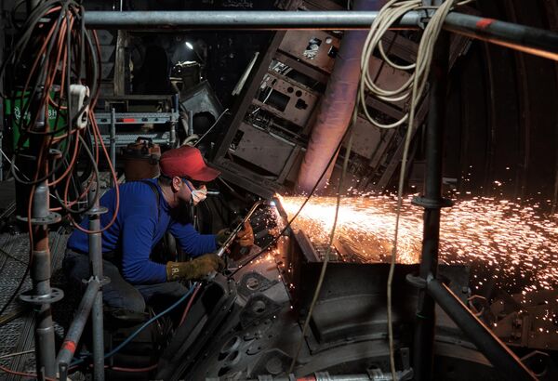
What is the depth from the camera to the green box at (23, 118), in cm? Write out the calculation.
Edge pixels: (4, 112), (67, 112)
Real span across the view ~ 25.6 cm
Apparent span = 67 - 4 = 63 px
Focal length ~ 570 px
Depth = focal length * real span / apparent span = 570 * 25.6 / 63 = 231.6 cm
